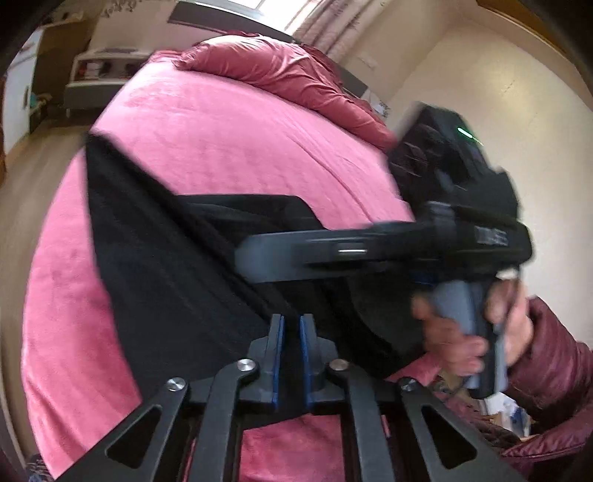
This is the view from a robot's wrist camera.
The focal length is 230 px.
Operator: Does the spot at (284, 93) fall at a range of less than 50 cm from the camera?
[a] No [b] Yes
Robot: a
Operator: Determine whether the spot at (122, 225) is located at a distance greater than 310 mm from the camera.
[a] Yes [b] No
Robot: b
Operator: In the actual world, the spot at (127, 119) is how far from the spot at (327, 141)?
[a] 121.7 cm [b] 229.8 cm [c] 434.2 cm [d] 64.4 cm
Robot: d
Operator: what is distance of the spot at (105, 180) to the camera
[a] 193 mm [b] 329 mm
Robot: a
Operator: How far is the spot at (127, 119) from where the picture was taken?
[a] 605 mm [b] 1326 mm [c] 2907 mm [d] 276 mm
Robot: d
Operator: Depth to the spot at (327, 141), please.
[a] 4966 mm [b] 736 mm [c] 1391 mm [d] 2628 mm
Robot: b
